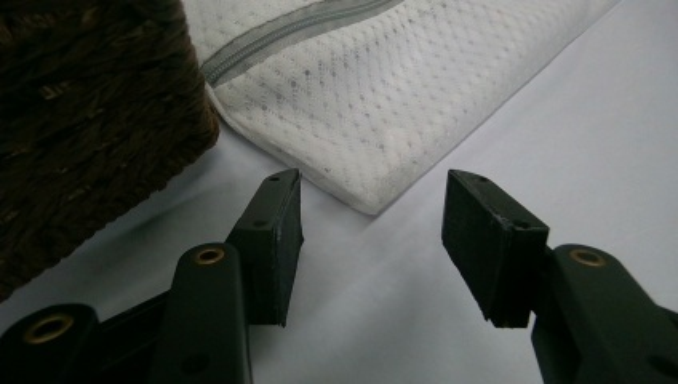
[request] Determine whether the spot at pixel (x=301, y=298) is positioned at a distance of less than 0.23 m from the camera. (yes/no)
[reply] yes
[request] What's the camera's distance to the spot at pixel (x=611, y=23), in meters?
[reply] 0.190 m
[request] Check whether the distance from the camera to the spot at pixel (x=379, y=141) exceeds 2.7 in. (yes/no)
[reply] yes
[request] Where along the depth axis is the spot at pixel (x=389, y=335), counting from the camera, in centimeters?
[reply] 11.1 cm
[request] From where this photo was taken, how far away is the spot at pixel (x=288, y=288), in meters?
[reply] 0.085 m
